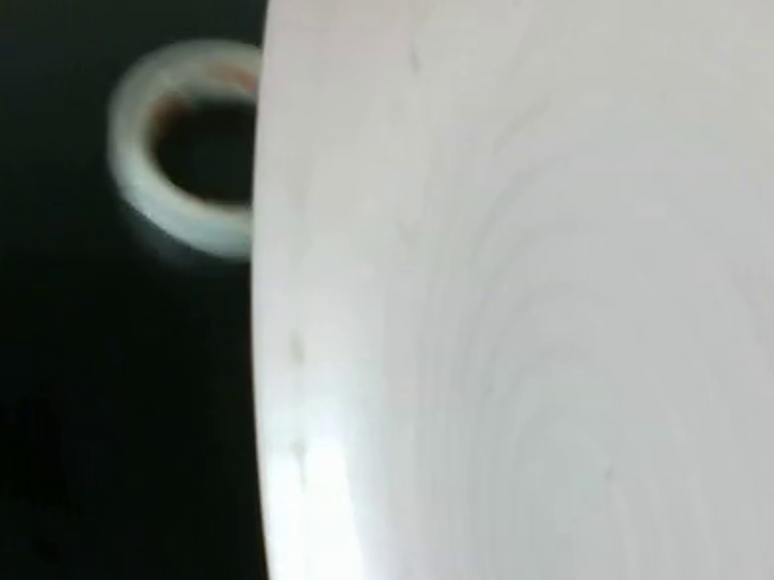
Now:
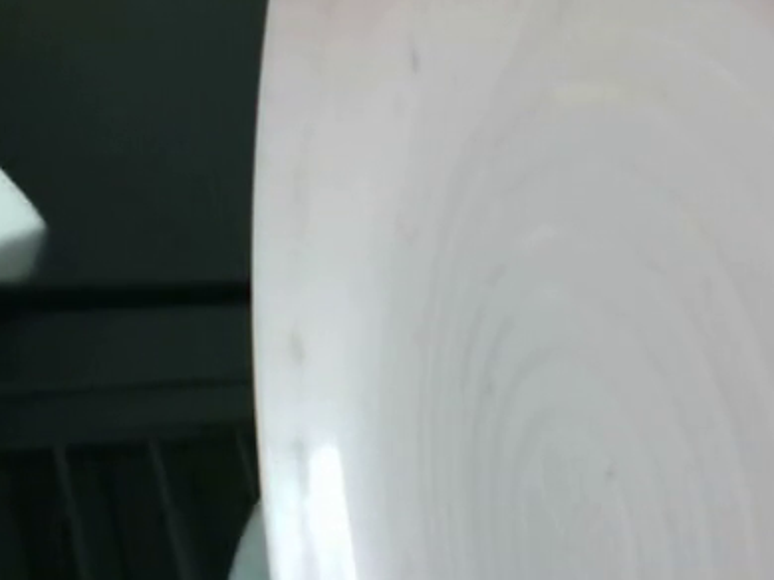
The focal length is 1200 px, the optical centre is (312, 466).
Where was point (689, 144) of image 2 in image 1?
out of view
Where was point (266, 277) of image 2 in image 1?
moved
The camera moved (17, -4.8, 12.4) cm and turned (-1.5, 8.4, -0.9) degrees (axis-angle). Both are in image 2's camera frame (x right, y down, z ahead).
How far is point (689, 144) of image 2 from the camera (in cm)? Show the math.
Match in image 1: out of view, so can't triangulate
Depth ≈ 12.0 cm
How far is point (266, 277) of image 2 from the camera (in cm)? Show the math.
Match in image 1: it moved, so can't triangulate
Depth ≈ 21.5 cm
